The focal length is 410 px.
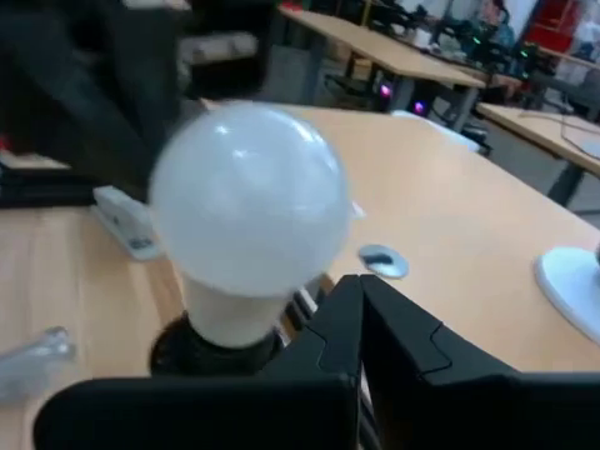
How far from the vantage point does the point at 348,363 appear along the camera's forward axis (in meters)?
0.06

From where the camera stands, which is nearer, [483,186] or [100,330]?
[100,330]

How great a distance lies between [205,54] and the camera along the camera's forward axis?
0.21m

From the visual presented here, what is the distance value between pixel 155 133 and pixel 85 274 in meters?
0.36

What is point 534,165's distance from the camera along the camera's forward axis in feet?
10.69

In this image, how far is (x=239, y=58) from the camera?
8.78 inches

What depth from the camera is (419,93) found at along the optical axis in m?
2.69

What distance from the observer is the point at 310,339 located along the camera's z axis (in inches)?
2.75

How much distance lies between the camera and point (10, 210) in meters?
0.51

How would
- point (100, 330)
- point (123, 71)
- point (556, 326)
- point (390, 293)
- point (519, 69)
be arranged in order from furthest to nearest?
1. point (519, 69)
2. point (556, 326)
3. point (100, 330)
4. point (123, 71)
5. point (390, 293)

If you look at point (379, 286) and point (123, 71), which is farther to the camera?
point (123, 71)

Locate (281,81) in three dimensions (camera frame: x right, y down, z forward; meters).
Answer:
(-0.157, -1.287, 3.680)

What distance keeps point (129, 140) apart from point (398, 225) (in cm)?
58.3

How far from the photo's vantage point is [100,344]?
385 millimetres

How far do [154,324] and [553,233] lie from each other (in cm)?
76.9

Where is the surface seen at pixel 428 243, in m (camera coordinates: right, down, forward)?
(0.210, 0.029, 0.655)

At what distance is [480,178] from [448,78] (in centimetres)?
164.9

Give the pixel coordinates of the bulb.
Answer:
[253,199]
